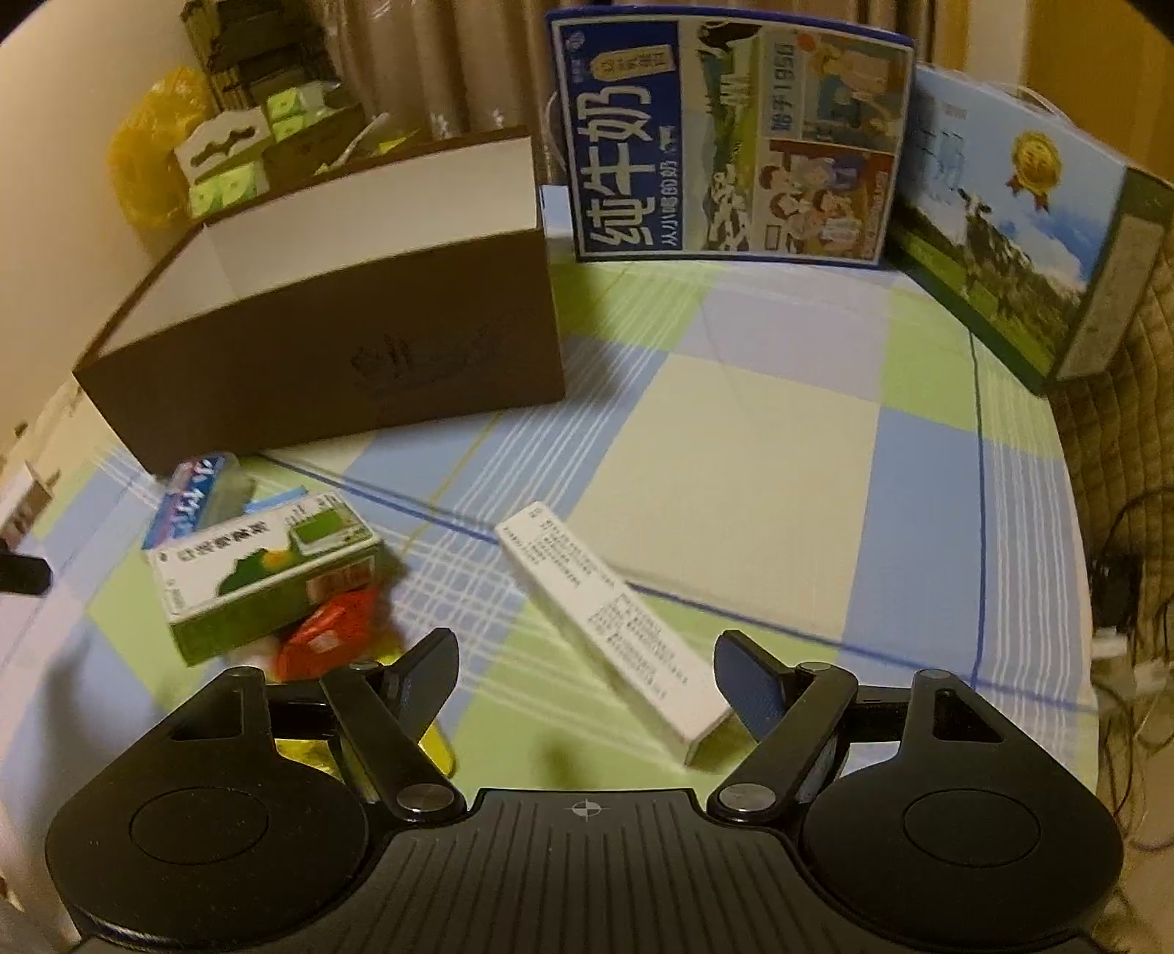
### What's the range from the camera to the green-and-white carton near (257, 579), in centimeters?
Around 21.1 centimeters

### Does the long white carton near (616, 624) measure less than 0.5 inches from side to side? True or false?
False

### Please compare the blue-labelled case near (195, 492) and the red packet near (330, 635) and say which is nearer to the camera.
The red packet

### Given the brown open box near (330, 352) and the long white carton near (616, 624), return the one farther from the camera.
The brown open box

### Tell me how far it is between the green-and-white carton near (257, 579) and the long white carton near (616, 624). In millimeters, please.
Around 158 millimeters

